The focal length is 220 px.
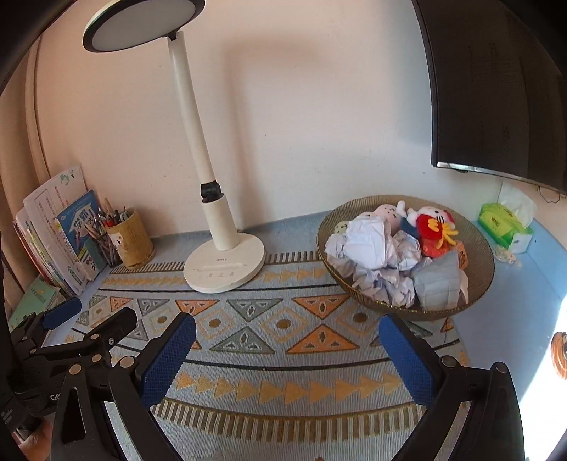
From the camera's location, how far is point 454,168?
0.252 m

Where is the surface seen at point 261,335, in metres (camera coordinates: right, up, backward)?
(-0.030, -0.106, -0.260)

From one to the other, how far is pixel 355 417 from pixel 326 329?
0.385 ft

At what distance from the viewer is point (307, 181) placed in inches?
15.05

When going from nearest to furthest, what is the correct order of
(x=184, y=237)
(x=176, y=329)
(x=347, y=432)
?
(x=176, y=329), (x=347, y=432), (x=184, y=237)

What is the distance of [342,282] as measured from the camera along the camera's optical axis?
0.754ft

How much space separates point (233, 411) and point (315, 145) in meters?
0.397

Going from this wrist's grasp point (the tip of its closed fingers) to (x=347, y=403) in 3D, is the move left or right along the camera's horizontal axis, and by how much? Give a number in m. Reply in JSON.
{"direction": "right", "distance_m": 0.060}

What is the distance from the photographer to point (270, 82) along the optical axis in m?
0.278

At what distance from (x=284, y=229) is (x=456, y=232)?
1.036 ft

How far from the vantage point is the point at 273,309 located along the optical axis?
0.966 ft

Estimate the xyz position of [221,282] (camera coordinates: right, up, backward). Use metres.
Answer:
(-0.099, -0.049, -0.329)

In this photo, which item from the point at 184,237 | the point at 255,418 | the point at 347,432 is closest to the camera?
the point at 347,432

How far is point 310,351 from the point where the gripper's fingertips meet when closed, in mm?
134

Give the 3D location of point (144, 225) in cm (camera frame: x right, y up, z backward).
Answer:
(-36.2, 6.5, -47.3)

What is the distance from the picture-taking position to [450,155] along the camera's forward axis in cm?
24.3

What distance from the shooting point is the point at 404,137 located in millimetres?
305

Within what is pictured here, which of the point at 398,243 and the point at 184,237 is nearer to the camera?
the point at 398,243

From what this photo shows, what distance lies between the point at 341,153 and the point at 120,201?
530 mm

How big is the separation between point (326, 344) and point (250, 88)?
1.294 feet

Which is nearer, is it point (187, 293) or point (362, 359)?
point (362, 359)

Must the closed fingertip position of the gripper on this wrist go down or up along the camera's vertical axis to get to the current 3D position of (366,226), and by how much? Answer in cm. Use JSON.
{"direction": "up", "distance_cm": 6.3}

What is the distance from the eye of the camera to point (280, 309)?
29.2 centimetres

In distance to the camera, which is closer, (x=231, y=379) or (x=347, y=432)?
(x=347, y=432)

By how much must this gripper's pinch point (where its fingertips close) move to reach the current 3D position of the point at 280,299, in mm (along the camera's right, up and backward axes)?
(-8, -32, -178)

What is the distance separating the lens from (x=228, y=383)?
21.0 cm

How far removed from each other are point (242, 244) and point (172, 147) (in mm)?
245
